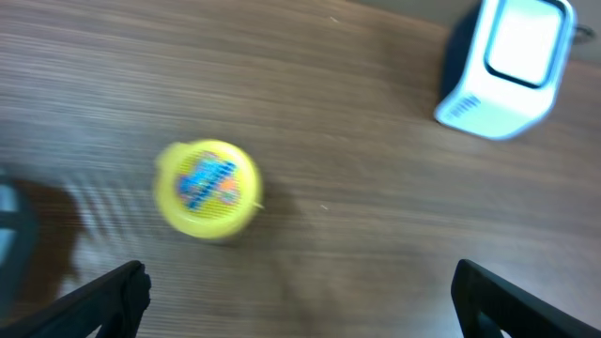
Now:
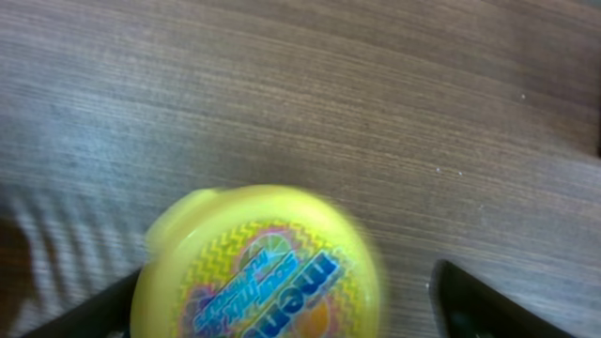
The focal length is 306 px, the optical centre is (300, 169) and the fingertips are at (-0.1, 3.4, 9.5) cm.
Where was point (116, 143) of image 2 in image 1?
[123, 137]
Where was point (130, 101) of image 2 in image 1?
[128, 110]
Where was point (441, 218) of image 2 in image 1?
[332, 167]
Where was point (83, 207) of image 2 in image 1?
[106, 177]
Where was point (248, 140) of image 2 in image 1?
[206, 129]
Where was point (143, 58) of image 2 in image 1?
[132, 82]
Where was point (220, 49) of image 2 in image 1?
[182, 72]
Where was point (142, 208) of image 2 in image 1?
[143, 175]
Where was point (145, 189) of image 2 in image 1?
[144, 163]
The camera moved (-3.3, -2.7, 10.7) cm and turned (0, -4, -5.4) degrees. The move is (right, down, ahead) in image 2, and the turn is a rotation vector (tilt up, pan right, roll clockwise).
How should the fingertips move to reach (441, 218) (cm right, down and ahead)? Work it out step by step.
In image 1: (332, 167)
Lens distortion: small
With the camera's turn undone = (332, 167) rotated by (0, 4, 5.4) degrees = (354, 171)
Shift in x = 354 - 441 = -87 px
Pixels from centre = 354 - 300 = 54 px
Depth = (focal length * move right - pixels from centre * move ahead) / shift = (306 * (-3.3) - 54 * 10.7) / (-87) = (-1009.8 - 577.8) / (-87) = -1587.6 / (-87) = 18.2 cm
Right of the camera = (x - centre x) * depth / focal length = (441 - 300) * 18.2 / 306 = 8.4 cm
Down from the camera = (y - centre y) * depth / focal length = (218 - 169) * 18.2 / 306 = 2.9 cm
From the fingertips = (right, down, depth) - fingertips = (8.4, 2.9, 18.2) - (-0.1, 3.4, 9.5) = (8.5, -0.5, 8.7) cm
Is that point where the fingertips would close? no
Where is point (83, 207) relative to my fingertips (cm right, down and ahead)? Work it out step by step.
In image 1: (106, 177)
Lens distortion: small
With the camera's turn undone = (106, 177) rotated by (0, 4, 5.4) degrees = (135, 160)
Shift in x = 135 - 83 = 52 px
Pixels from centre = 135 - 300 = -165 px
Depth = (focal length * move right - pixels from centre * move ahead) / shift = (306 * (-3.3) - (-165) * 10.7) / 52 = (-1009.8 - (-1765.5)) / 52 = 755.7 / 52 = 14.5 cm
Right of the camera = (x - centre x) * depth / focal length = (83 - 300) * 14.5 / 306 = -10.3 cm
Down from the camera = (y - centre y) * depth / focal length = (207 - 169) * 14.5 / 306 = 1.8 cm
From the fingertips = (right, down, depth) - fingertips = (-10.3, 1.8, 14.5) - (-0.1, 3.4, 9.5) = (-10.2, -1.6, 5.0) cm
Is that point where the fingertips would close? no
